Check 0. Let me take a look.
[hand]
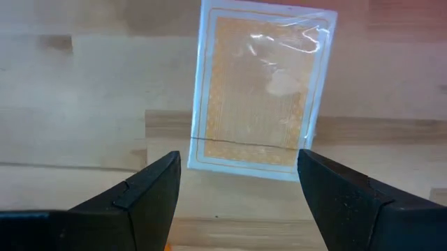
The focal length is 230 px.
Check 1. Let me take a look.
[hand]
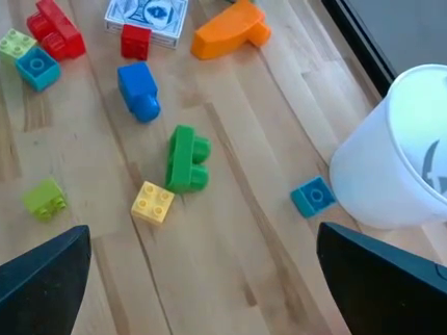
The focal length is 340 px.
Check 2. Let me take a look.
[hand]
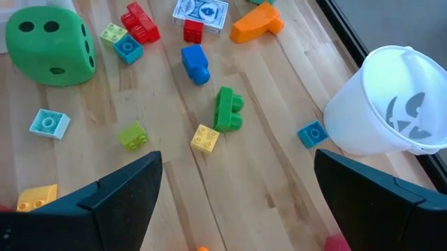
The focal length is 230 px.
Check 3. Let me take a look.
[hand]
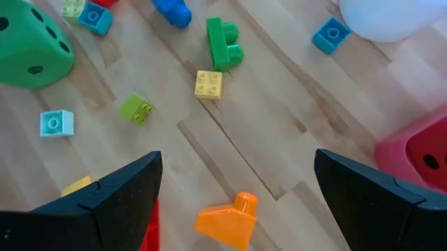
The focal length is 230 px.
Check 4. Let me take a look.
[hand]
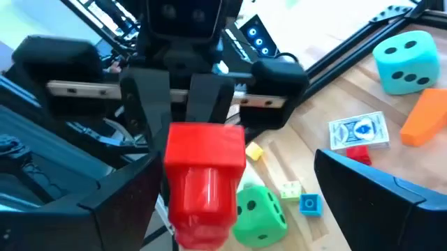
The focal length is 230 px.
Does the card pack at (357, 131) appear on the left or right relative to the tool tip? Right for the card pack at (357, 131).
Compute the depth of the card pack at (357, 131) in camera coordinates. Depth: 413 millimeters.
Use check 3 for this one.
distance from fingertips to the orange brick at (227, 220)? roughly 168 millimeters
